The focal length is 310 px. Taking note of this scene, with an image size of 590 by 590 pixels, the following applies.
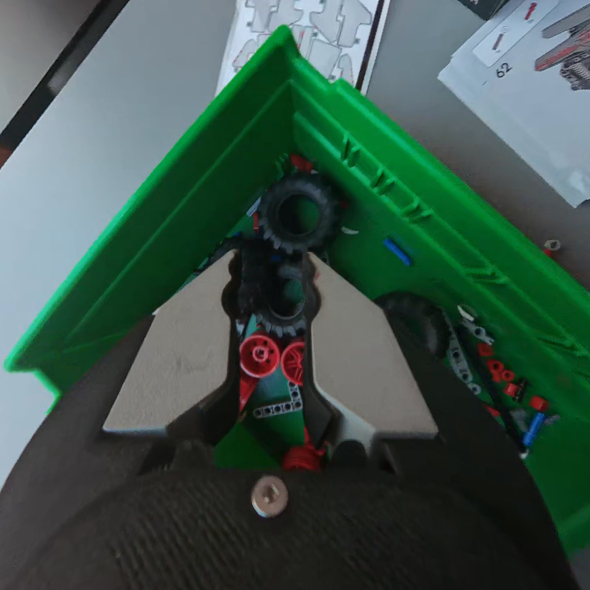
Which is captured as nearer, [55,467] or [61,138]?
[55,467]

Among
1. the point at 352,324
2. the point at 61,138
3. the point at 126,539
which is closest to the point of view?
the point at 126,539

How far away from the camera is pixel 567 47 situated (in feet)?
0.658

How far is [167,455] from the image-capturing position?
0.209ft

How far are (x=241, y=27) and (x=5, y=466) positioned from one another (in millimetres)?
435

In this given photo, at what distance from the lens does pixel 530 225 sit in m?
0.217

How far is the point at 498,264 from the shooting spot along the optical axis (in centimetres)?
14.4

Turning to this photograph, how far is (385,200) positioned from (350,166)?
2.8 centimetres

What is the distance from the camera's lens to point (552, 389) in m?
0.214

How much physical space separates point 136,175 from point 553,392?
1.119 feet

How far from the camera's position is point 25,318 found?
25.8 centimetres

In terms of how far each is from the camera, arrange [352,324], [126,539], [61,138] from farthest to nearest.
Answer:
1. [61,138]
2. [352,324]
3. [126,539]

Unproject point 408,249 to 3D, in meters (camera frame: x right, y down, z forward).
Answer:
(0.075, -0.031, 0.209)

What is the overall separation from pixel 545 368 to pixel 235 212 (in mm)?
220

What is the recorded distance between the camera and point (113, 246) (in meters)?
0.144

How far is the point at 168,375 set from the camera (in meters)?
0.074

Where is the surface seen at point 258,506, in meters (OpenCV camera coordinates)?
(-0.006, 0.034, 0.051)

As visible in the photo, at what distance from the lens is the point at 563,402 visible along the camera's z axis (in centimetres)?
21.9

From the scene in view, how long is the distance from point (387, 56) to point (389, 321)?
216 mm

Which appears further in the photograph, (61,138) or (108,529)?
(61,138)

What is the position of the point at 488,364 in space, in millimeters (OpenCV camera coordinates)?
(132, 46, 223)

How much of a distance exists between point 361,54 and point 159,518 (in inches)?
10.80
